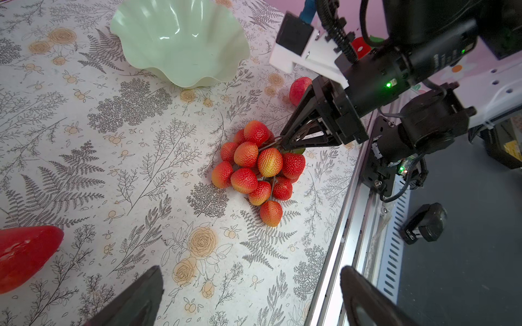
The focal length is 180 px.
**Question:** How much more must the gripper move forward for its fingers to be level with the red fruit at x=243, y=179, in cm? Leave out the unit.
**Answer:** 16.4

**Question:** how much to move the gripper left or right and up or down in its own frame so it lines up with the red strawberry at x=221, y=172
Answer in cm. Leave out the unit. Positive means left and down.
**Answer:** (+4.6, +4.2)

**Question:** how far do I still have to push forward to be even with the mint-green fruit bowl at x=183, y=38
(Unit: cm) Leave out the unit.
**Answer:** 38.9

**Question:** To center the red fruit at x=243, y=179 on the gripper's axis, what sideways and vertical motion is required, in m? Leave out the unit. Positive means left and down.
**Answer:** (+0.012, +0.040)

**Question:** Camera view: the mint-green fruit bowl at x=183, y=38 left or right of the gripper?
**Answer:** left

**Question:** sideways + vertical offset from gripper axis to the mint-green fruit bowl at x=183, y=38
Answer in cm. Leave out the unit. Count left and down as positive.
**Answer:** (+13.9, -14.5)

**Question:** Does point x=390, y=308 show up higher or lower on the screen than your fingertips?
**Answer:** Lower.

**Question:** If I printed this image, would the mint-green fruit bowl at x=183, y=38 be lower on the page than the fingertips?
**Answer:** No.

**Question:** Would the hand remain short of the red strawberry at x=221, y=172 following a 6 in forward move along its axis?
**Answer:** Yes.

